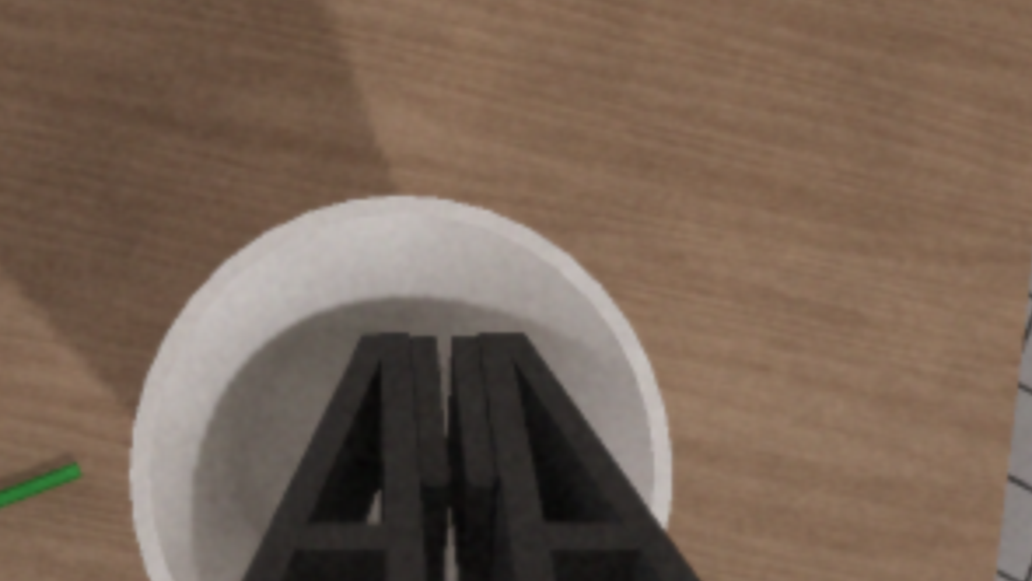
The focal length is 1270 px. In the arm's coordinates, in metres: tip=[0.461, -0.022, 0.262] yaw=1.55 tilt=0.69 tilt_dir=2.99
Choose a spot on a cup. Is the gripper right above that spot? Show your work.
Cup: pixel (285, 369)
Where the gripper would land, going straight down: (311, 406)
Gap right in the picture ~ -0.006 m
Gap up in the picture ~ 0.008 m
Picture right, in the arm's axes = (cos(yaw), sin(yaw)) = (cos(1.55), sin(1.55)) = (0.021, 1.000)
Picture up, in the arm's axes = (-sin(yaw), cos(yaw)) = (-1.000, 0.021)
Move = gap right * picture right + gap up * picture up = -0.006 * (0.021, 1.000) + 0.008 * (-1.000, 0.021) = (-0.008, -0.006) m
Goal = tip + move = (0.461, -0.022) + (-0.008, -0.006) = (0.453, -0.028) m
Length of the move = sqrt((-0.008)**2 + (-0.006)**2) = 0.010 m
Lined up (within 0.02 m)? 0.010 < 0.02, so yes
